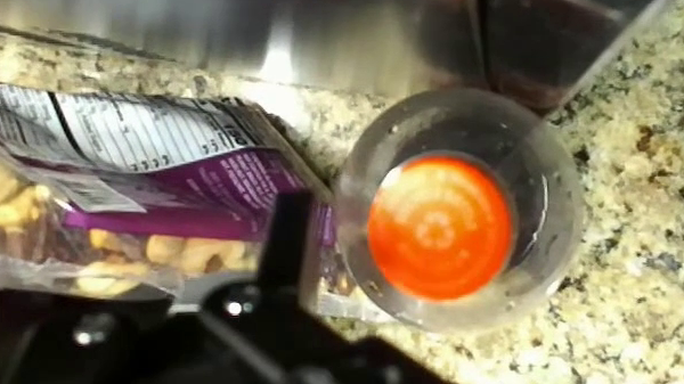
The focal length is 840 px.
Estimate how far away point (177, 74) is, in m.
0.407
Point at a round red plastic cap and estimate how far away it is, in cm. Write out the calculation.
Position in the image: (438, 223)
Endpoints: (439, 155), (439, 300)
Size in pixels = 300 - 155 = 145 px
Physical size ≈ 2.9 cm
Depth = focal length × physical size / size in pixels = 840 × 2.9 / 145 = 16.8 cm
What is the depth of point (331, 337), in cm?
10.4
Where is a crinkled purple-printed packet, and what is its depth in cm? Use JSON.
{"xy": [94, 195], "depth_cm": 27.3}
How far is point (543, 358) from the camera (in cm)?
38.4
